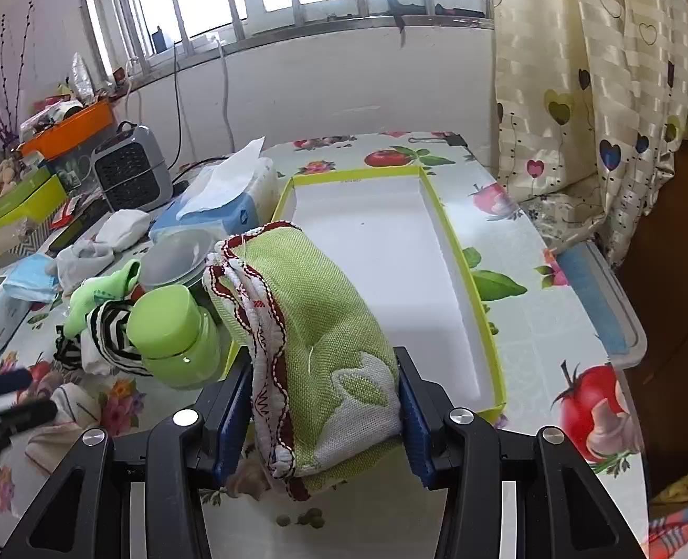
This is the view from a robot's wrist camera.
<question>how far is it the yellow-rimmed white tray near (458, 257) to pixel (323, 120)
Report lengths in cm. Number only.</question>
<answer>56.9</answer>
